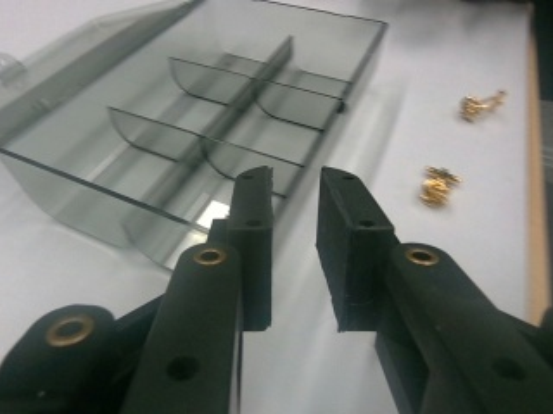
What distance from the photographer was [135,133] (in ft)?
0.669

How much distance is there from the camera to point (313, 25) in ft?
0.789

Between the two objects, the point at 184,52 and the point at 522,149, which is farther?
the point at 184,52

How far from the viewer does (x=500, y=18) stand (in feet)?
1.105

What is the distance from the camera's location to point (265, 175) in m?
0.103

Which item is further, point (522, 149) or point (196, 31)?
point (196, 31)

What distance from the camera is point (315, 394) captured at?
133 mm

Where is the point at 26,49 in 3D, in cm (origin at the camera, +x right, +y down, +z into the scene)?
(-20.2, -12.8, 29.5)

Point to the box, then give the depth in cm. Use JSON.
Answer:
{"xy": [189, 112], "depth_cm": 23.6}

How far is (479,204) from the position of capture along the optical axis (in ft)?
0.633

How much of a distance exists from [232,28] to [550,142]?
1.320m

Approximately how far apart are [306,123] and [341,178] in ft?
0.442

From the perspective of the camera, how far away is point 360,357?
14.1 centimetres

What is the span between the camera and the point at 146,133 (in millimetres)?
200

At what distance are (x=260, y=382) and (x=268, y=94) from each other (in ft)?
0.512

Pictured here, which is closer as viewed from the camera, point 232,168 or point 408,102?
point 232,168

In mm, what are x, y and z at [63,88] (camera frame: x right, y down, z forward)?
(-102, -57, 176)

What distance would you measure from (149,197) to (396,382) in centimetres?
15.3
